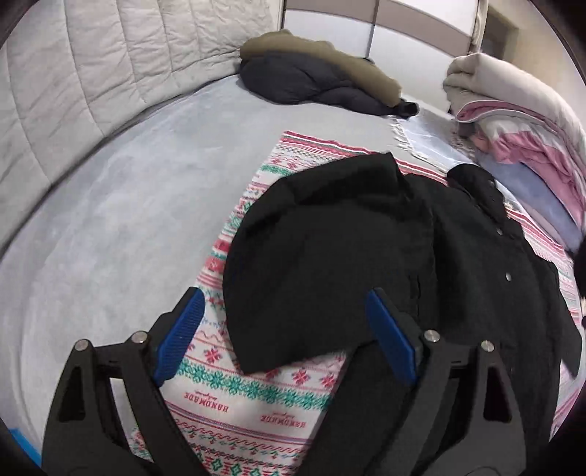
Measured point to point, the surface at (x=443, y=255) and the surface at (x=332, y=199) are 0.148 m apart.
In this image, the depth of the surface at (x=256, y=408) is roughly 0.147 m.
The distance from the camera to the surface at (x=322, y=246) is 0.211 m.
In this image, the depth of the surface at (x=235, y=377) is roughly 0.162 m.
